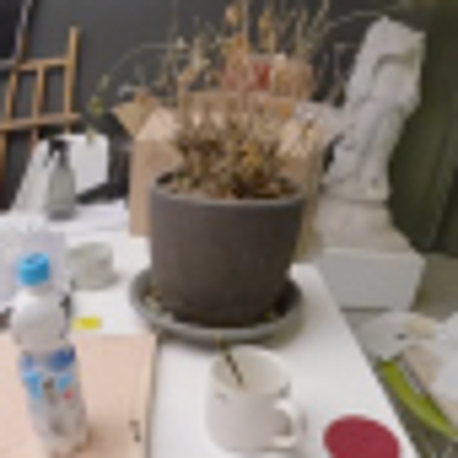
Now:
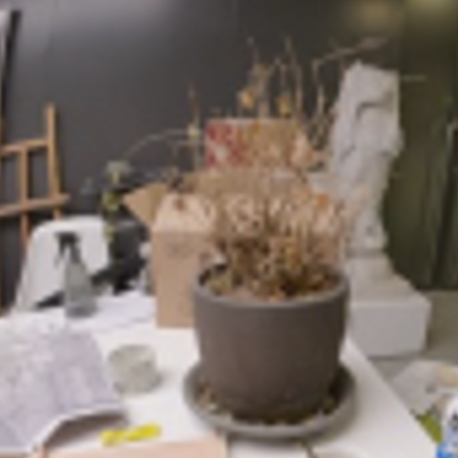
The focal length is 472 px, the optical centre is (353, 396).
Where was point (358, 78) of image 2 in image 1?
[383, 31]
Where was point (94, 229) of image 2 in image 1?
[97, 145]
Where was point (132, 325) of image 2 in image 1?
[105, 231]
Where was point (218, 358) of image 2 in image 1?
[162, 256]
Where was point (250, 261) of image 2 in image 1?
[208, 163]
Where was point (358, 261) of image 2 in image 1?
[357, 209]
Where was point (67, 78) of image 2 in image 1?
[96, 3]
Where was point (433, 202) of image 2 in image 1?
[446, 166]
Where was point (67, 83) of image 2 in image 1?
[95, 8]
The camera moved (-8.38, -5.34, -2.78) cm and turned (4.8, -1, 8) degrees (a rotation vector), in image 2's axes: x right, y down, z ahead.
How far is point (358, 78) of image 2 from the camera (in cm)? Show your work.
Same point in image 1: (383, 31)
Lens distortion: too large to triangulate
Estimated depth: about 191.5 cm
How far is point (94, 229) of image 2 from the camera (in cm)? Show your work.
Same point in image 1: (97, 145)
Lens distortion: too large to triangulate
Estimated depth: about 161.2 cm
